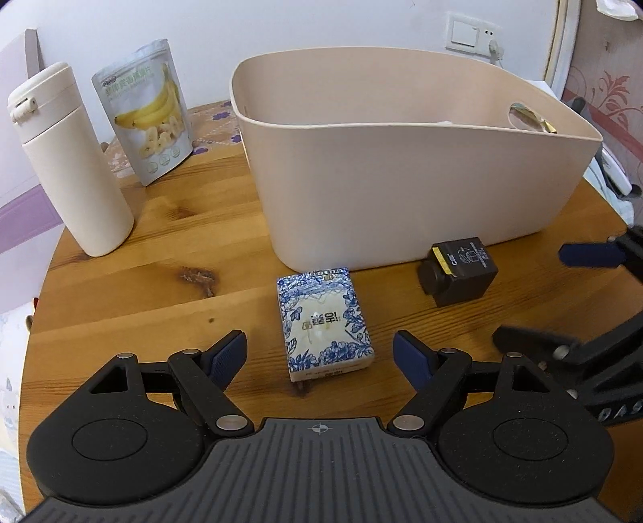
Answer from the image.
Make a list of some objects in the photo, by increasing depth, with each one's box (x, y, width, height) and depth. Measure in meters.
- beige plastic bin: [230, 47, 372, 224], 0.126 m
- blue white floral box: [277, 268, 97, 114], 0.161 m
- small black box: [418, 237, 80, 70], 0.174 m
- banana snack pouch: [92, 39, 100, 146], 0.242 m
- white wall socket: [445, 12, 57, 45], 0.448 m

